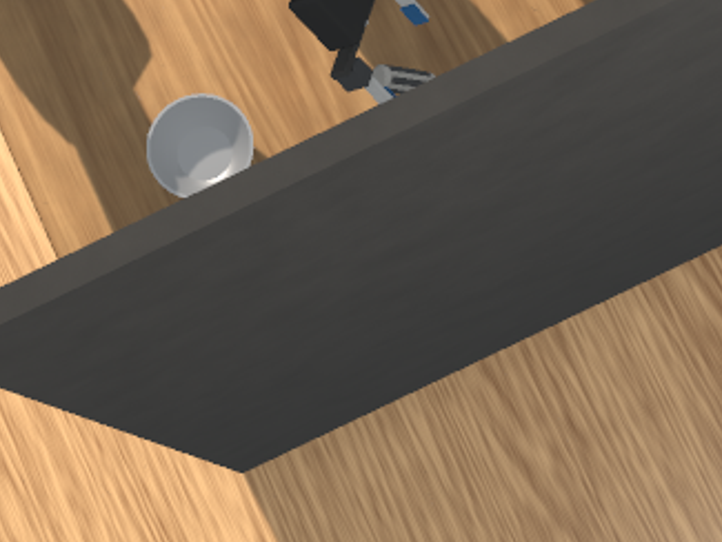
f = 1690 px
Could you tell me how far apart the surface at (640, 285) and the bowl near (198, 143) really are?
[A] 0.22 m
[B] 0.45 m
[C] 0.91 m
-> [C] 0.91 m
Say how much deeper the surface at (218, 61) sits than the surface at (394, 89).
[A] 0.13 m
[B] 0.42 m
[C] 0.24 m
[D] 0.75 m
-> [C] 0.24 m
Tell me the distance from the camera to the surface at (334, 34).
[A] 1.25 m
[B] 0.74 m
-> [A] 1.25 m
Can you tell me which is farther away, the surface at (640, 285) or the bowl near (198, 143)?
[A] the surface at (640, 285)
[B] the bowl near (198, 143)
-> [A] the surface at (640, 285)
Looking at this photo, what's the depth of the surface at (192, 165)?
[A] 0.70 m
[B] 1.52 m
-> [B] 1.52 m
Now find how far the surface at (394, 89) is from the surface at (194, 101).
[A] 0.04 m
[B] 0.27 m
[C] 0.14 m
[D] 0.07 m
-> [B] 0.27 m
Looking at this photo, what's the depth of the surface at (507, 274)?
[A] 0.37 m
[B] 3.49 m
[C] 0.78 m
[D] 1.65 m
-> [D] 1.65 m
